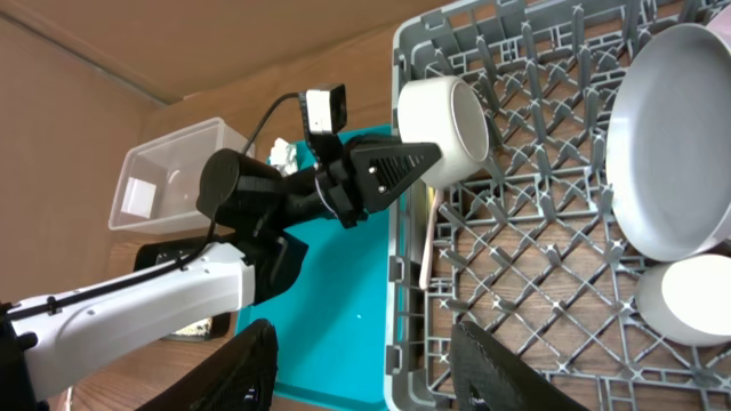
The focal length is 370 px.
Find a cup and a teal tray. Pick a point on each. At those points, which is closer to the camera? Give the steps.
Cup: at (440, 109), depth ≈ 34.0 cm
Teal tray: at (326, 315), depth ≈ 55.2 cm
Depths: 34.0 < 55.2
Closer to the camera: cup
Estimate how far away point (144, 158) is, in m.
0.83
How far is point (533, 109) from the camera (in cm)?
39.7
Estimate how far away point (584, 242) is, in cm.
40.5
